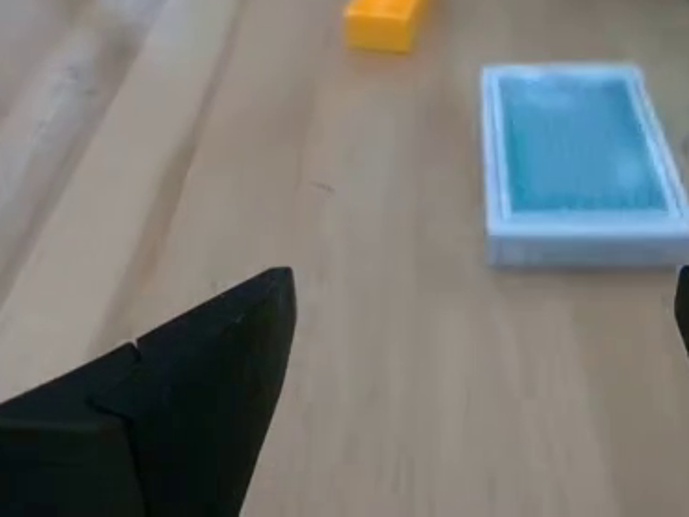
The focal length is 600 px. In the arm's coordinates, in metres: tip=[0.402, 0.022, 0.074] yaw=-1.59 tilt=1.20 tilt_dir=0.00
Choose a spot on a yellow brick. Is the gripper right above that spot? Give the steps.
Yellow brick: at (389, 0)
Spot straight below the gripper: (487, 466)
Gap right in the image: about -0.031 m
Gap up in the image: about 0.207 m
Image right, in the arm's axes = (cos(yaw), sin(yaw)) = (cos(-1.59), sin(-1.59)) = (-0.019, -1.000)
Image up, in the arm's axes = (-sin(yaw), cos(yaw)) = (1.000, -0.019)
Move = gap right * image right + gap up * image up = -0.031 * (-0.019, -1.000) + 0.207 * (1.000, -0.019) = (0.208, 0.027) m
Goal = tip + move = (0.402, 0.022) + (0.208, 0.027) = (0.610, 0.049) m
Distance to move = sqrt(0.208^2 + 0.027^2) = 0.210 m
Lined up (within 0.02 m)? 0.210 >= 0.02, so no
